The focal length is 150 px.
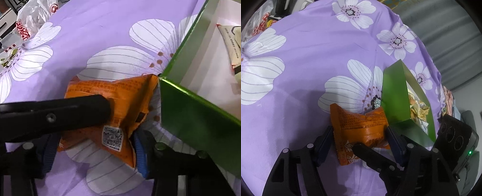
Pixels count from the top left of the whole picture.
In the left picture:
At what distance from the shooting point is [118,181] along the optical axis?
4.31 inches

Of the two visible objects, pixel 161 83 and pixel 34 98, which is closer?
pixel 161 83

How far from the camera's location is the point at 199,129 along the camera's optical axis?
7.6cm

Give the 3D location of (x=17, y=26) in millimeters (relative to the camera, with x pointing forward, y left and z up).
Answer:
(501, 465, 322)

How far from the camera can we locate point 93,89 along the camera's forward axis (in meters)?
0.103

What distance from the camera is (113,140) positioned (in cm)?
9.4

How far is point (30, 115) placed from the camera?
0.056 meters

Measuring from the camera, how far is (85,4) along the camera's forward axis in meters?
0.275

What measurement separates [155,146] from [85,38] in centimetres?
18.8

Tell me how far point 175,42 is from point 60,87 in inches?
6.04

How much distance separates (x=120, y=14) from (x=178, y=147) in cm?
21.3

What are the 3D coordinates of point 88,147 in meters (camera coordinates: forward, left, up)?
(0.129, 0.028, -0.046)

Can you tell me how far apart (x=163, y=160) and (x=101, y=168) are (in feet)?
0.210

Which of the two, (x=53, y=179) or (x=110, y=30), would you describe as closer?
(x=53, y=179)

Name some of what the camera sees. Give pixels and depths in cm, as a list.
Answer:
- box [203,123]: 6.8 cm

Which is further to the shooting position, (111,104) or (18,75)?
(18,75)

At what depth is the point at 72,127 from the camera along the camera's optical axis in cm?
7.7

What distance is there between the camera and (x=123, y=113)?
93 mm
